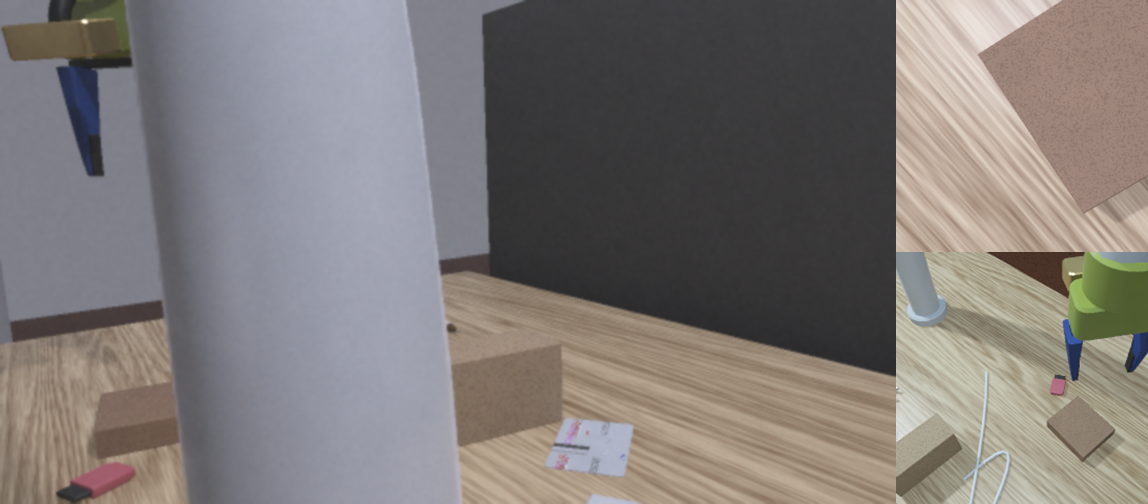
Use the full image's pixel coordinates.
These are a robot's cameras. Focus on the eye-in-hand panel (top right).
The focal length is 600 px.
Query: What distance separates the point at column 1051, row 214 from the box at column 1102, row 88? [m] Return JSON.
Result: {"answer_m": 0.078}
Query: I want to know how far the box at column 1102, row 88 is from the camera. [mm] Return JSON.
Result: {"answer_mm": 270}
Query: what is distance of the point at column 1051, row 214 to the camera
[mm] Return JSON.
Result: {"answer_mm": 311}
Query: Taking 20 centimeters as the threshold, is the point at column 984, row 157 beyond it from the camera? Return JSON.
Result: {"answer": true}
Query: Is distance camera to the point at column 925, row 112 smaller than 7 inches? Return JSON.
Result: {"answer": false}
